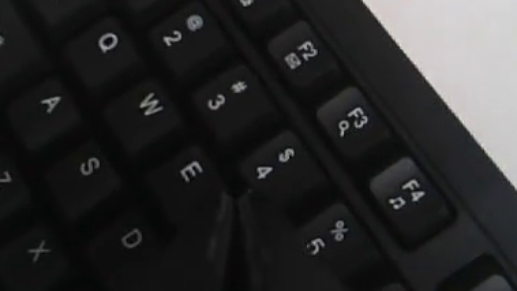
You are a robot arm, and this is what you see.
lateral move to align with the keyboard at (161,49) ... Left 16 millimetres.
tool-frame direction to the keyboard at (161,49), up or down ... Up.
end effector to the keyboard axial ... 52 millimetres.
